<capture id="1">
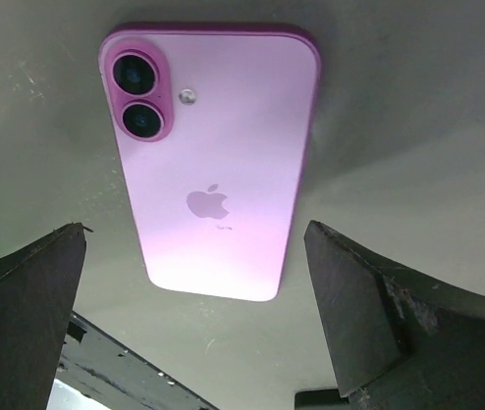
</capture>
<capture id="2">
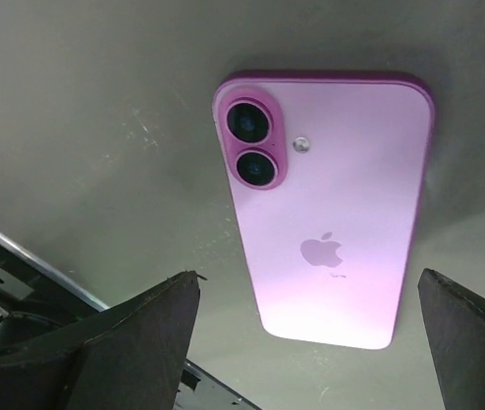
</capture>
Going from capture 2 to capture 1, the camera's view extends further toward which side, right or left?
right
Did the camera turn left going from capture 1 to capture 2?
yes
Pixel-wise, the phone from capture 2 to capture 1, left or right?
left
